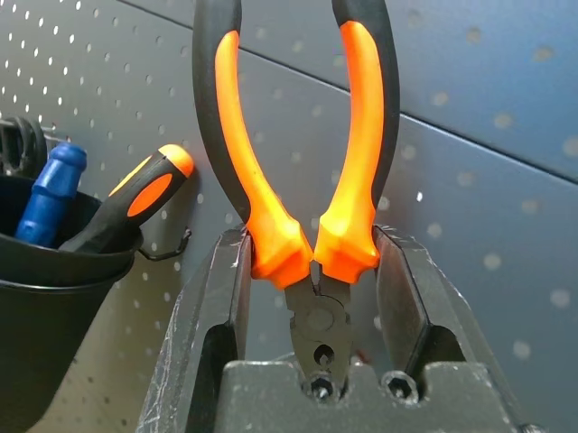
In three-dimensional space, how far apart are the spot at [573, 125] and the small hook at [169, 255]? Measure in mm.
approximately 206 mm
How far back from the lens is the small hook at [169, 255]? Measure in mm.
approximately 222 mm
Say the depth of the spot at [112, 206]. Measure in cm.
approximately 19.0 cm
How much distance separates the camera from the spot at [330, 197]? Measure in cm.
approximately 17.2 cm
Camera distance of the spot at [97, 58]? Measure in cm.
approximately 25.7 cm
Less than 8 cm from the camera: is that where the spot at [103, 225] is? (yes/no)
no
